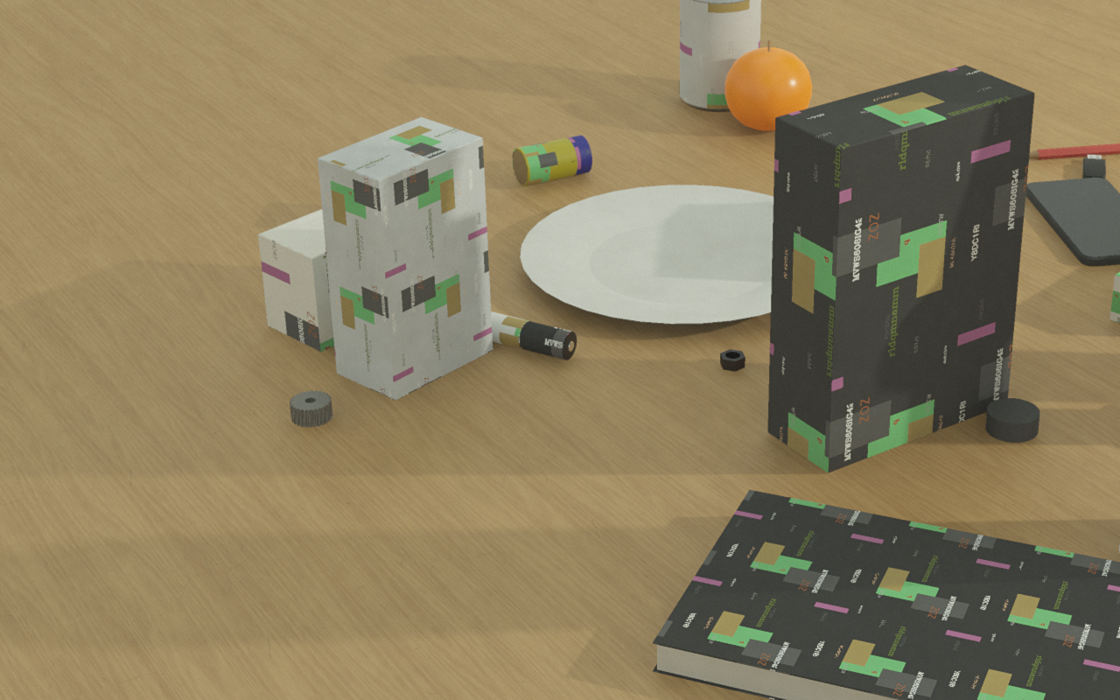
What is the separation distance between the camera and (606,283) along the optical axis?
5.067ft

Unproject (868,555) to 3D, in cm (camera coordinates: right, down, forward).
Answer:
(18.0, 12.0, 118.1)

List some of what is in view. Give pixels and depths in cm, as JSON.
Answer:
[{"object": "battery", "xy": [533, 336], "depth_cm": 144.5}, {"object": "plate", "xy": [658, 254], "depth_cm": 158.9}]

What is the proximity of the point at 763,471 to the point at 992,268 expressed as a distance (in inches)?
7.82

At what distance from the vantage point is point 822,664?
3.577 ft

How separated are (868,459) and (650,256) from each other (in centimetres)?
33.3

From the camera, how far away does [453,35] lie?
2.073 meters

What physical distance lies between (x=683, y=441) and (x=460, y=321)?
192 millimetres

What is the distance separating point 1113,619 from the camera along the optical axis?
1.119 m

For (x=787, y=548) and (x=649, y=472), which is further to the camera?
(x=649, y=472)

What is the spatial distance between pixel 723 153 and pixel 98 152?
56.0 cm

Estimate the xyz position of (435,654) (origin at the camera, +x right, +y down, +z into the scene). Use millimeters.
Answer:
(-70, 172, 1141)

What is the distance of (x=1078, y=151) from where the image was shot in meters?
1.742

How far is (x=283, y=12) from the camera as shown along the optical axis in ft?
7.061

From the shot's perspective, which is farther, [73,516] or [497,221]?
[497,221]

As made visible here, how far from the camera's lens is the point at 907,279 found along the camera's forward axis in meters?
1.270

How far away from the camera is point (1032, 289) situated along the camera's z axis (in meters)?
1.526
